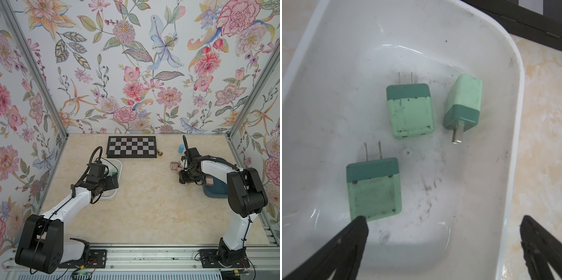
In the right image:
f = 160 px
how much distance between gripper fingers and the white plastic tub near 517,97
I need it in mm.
about 109 mm

